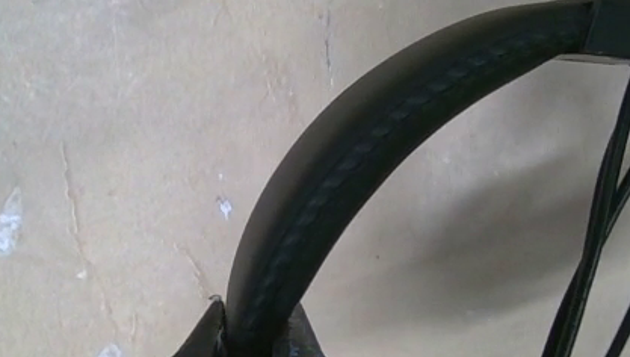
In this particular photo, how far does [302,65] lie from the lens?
9.28 inches

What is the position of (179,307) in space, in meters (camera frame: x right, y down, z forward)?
(-0.056, 0.053, 0.262)

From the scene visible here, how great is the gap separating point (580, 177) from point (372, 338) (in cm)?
10.5

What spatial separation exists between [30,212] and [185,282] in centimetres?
6.5

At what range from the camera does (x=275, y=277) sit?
11.3 centimetres

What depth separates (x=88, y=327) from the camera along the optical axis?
0.263m

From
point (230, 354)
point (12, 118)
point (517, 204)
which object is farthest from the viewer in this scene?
point (517, 204)

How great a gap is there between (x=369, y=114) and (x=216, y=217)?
0.149 m

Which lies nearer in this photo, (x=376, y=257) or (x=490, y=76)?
(x=490, y=76)

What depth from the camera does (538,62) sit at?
0.114m

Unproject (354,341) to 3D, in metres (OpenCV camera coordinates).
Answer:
(0.016, 0.068, 0.270)

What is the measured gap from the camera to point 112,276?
10.08 inches

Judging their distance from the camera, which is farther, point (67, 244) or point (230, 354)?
point (67, 244)

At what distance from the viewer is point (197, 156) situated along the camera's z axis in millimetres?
244

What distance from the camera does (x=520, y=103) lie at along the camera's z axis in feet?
0.800

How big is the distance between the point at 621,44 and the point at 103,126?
180 millimetres

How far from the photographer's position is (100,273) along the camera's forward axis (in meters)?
0.256

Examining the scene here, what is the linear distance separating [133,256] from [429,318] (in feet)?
0.405

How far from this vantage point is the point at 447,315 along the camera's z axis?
269 millimetres

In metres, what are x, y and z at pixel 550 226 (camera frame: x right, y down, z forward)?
(0.093, 0.019, 0.259)

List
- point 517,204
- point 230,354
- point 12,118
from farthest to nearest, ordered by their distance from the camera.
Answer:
point 517,204
point 12,118
point 230,354

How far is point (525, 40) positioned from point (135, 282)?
0.193 metres
